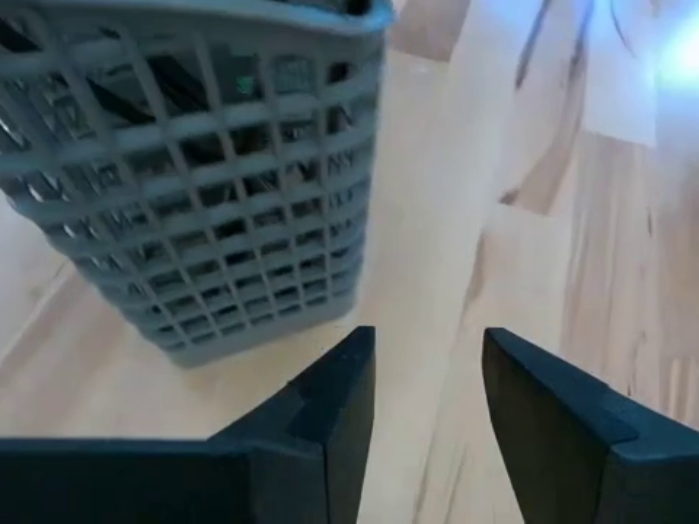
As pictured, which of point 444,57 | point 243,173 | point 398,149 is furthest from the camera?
point 444,57

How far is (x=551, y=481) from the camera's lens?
0.070m

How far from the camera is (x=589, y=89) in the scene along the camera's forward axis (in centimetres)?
30.2

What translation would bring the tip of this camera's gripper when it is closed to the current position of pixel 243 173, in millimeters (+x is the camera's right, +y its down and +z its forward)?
(-42, -42, 9)

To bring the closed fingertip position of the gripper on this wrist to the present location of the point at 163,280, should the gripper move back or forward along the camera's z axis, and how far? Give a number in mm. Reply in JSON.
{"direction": "forward", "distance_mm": 36}

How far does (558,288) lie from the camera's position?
0.222 metres

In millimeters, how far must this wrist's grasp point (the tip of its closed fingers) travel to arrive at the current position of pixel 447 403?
96

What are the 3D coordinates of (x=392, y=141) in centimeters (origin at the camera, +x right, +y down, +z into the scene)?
(2.5, -6.9, 27.1)

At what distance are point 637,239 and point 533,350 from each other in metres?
0.194

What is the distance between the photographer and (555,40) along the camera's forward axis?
0.331 meters

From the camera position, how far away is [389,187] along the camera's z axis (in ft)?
0.833

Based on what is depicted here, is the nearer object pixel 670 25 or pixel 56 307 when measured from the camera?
pixel 56 307

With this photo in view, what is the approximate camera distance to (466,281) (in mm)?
224

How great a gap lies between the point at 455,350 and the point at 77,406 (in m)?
0.156

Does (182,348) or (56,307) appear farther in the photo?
(56,307)

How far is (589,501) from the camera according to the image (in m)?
0.060

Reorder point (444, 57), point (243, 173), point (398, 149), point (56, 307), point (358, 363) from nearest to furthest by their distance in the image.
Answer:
point (358, 363)
point (243, 173)
point (56, 307)
point (398, 149)
point (444, 57)

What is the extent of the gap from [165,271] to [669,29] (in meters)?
0.401

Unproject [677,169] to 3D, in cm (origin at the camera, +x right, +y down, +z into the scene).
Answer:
(19.4, -5.5, 26.7)

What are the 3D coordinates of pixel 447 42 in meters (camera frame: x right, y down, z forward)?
(0.069, -0.152, 0.324)

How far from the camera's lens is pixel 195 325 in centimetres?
17.2

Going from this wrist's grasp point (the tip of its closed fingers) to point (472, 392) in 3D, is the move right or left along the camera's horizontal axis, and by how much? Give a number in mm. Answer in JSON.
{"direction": "right", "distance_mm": 36}

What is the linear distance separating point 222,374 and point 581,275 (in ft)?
0.573

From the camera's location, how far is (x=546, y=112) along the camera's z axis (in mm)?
289

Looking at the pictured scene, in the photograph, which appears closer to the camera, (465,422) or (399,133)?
(465,422)

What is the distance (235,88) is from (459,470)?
0.157 metres

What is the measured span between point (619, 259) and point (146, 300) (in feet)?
0.714
